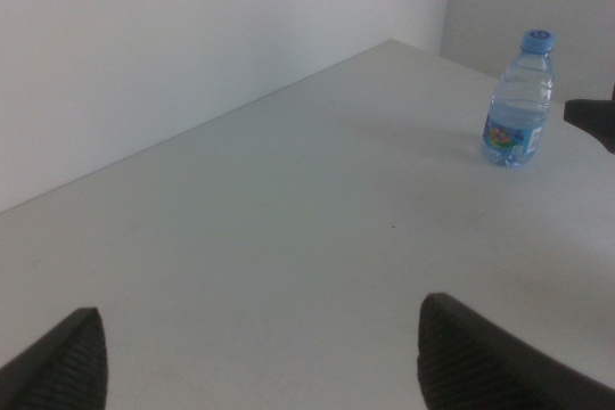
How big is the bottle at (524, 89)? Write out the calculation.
Actual span ≈ 16.4 cm
Edge pixels: (502, 165), (542, 30)
Span in the image = √((542 - 502)² + (165 - 30)²) = 141 px
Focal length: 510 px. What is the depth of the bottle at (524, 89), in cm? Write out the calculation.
Depth = focal length · actual span / span in the image = 510 · 16.4 / 141 = 59.3 cm
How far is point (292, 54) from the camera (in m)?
0.843
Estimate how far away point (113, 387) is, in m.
0.474
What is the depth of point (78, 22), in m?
0.614
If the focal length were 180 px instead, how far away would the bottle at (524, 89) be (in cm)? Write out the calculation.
Depth = focal length · actual span / span in the image = 180 · 16.4 / 141 = 20.9 cm
